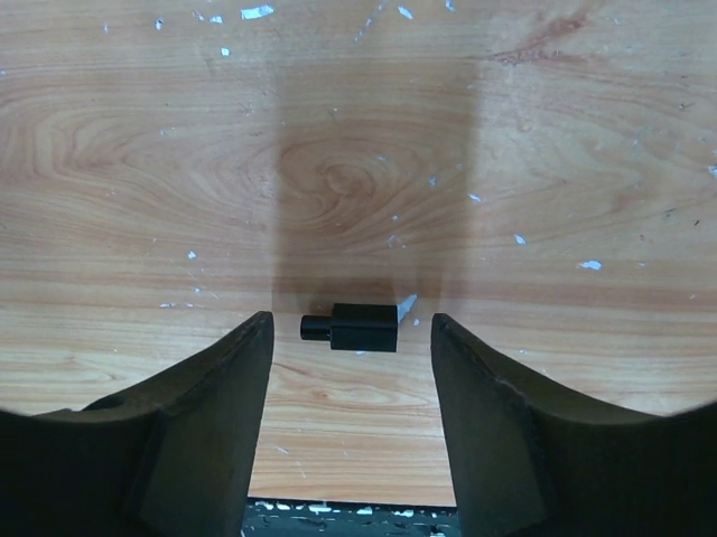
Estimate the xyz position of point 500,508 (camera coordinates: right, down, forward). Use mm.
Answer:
(27, 45, 80)

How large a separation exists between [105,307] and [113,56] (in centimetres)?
9.0

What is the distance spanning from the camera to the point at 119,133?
0.425 ft

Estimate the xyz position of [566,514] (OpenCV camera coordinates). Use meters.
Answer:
(0.030, 0.035, 0.061)

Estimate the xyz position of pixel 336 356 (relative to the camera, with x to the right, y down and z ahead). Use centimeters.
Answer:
(-0.7, 3.5, 16.8)

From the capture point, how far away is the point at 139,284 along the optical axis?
15.7 centimetres

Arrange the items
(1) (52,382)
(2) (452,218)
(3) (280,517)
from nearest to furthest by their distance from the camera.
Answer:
1. (2) (452,218)
2. (1) (52,382)
3. (3) (280,517)

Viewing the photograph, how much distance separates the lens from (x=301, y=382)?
176 mm

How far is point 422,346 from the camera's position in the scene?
16.3 cm

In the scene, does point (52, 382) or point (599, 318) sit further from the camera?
point (52, 382)

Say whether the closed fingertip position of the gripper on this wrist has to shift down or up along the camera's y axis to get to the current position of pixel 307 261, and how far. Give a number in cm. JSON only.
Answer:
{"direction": "up", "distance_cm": 2.1}

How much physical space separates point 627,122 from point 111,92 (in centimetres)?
14.6

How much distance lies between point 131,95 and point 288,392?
0.396ft

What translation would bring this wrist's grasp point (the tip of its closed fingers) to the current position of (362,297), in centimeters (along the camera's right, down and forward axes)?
(0.9, -0.9, 0.4)

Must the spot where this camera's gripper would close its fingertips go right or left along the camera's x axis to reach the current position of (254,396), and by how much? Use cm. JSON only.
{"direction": "left", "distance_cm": 2.1}

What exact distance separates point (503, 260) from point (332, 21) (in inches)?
3.45

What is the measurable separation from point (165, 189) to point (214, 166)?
19 mm

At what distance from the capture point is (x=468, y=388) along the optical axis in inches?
3.97

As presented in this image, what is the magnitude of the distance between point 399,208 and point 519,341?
6.9 cm

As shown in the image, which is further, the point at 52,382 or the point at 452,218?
the point at 52,382

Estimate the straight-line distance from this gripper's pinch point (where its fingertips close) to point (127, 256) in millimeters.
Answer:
77

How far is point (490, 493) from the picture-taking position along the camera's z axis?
0.086 m

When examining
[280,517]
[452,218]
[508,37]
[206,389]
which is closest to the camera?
[206,389]

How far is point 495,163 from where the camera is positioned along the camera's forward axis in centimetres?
12.7

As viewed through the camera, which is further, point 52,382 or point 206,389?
point 52,382

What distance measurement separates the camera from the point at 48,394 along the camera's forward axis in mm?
189

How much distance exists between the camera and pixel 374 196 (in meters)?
0.135
